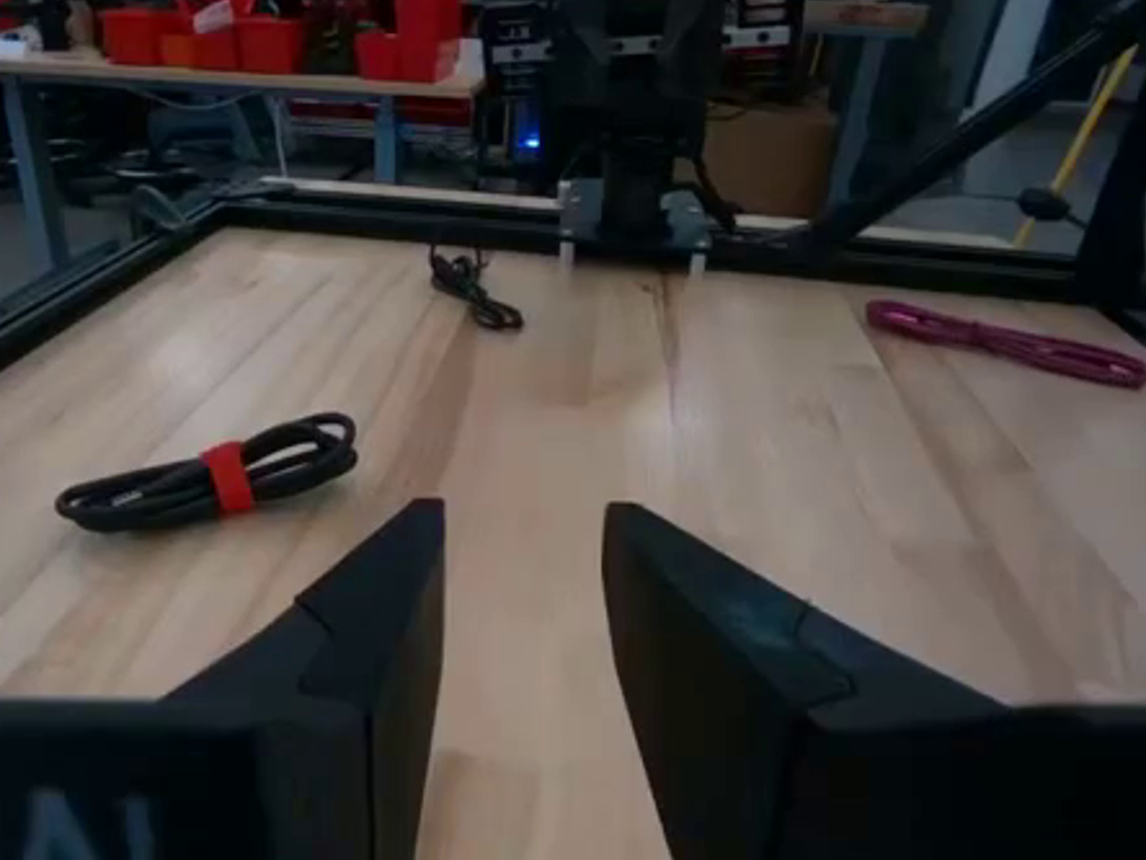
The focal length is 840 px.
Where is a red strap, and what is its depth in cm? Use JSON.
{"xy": [231, 481], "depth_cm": 36.1}
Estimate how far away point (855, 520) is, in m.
0.387
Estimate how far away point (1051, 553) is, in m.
0.370
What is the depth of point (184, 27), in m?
2.183
